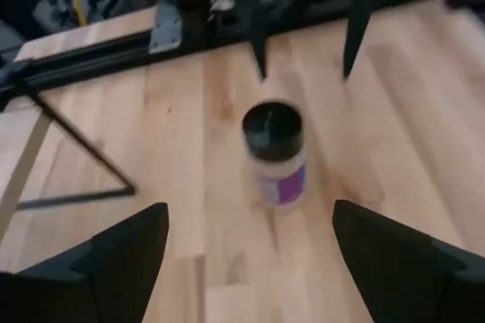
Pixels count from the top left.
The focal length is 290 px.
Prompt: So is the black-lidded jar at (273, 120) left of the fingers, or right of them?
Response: right

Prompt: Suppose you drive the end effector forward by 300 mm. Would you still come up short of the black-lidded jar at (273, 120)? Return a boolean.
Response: False

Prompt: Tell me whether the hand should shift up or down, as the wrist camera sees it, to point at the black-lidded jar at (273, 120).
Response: up

